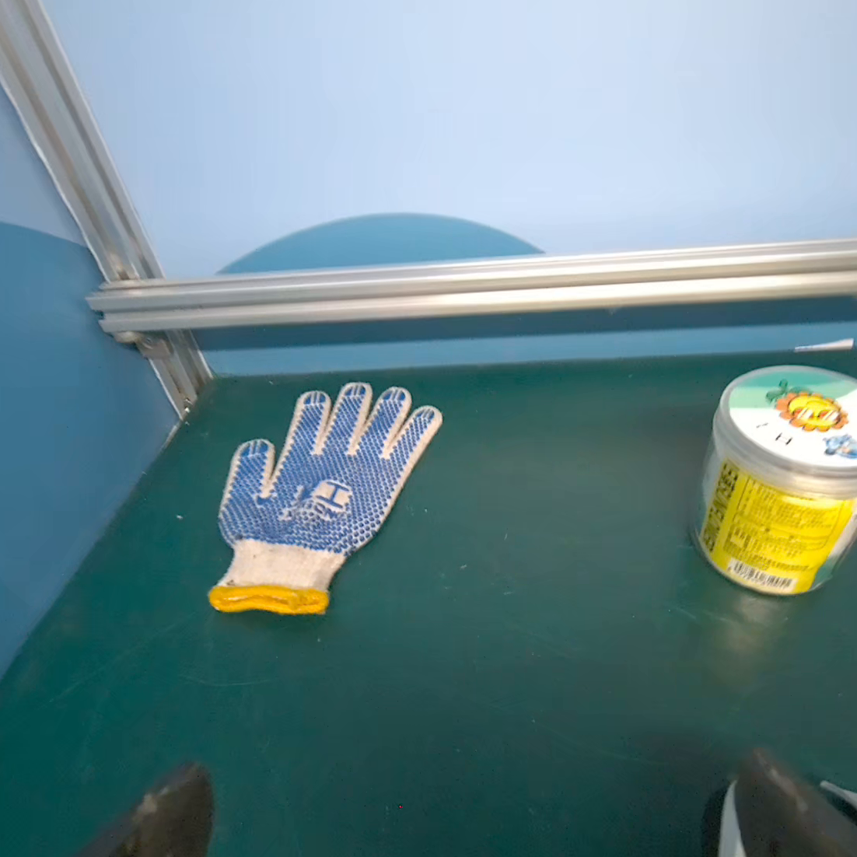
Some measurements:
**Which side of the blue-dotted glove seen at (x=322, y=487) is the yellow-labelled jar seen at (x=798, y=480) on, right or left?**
right

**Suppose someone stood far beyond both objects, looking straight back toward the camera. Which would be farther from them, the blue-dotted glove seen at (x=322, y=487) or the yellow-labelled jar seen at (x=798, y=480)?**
the yellow-labelled jar

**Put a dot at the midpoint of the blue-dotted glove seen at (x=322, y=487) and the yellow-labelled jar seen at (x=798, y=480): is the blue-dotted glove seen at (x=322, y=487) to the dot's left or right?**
left

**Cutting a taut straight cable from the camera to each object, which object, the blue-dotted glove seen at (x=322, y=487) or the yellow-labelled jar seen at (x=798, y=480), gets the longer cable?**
the blue-dotted glove

